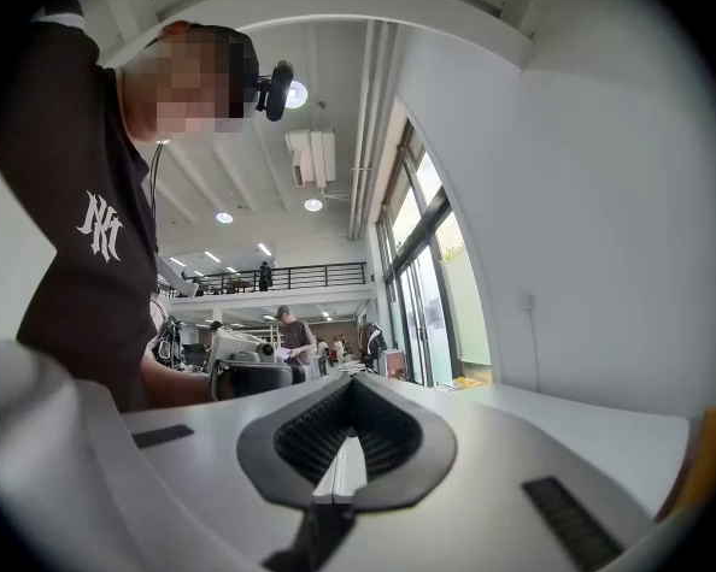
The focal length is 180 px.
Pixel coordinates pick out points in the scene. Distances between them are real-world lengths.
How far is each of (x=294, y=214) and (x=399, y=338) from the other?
614.0cm

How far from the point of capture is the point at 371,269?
556.7 centimetres

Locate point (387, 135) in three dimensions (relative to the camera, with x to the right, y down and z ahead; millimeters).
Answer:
(594, -2921, 2947)

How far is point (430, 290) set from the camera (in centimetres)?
274.1

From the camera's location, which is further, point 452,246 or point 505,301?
point 452,246

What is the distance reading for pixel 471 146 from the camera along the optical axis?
1121 millimetres

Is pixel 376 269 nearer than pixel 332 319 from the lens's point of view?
Yes

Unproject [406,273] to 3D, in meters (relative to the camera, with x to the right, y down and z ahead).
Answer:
(0.988, -0.244, 3.630)

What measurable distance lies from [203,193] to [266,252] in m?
3.39

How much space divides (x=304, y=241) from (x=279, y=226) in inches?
49.67

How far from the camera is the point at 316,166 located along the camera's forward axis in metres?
4.27

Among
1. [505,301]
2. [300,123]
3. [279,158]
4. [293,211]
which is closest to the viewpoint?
[505,301]

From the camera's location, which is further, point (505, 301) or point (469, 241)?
point (469, 241)

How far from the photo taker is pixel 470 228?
135.3 centimetres

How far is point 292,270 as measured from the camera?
6372mm

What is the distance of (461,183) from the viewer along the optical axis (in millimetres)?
1375

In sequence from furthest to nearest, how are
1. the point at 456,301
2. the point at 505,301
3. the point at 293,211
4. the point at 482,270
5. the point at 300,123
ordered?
1. the point at 293,211
2. the point at 300,123
3. the point at 456,301
4. the point at 482,270
5. the point at 505,301

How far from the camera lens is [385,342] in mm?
4317

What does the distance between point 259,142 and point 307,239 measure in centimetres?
369.3

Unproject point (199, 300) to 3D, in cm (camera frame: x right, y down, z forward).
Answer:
(-577.7, 52.3, 536.6)

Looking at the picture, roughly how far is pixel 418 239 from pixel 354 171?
2.64 meters

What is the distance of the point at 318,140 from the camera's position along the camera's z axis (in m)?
3.51

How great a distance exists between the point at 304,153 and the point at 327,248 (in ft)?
11.41
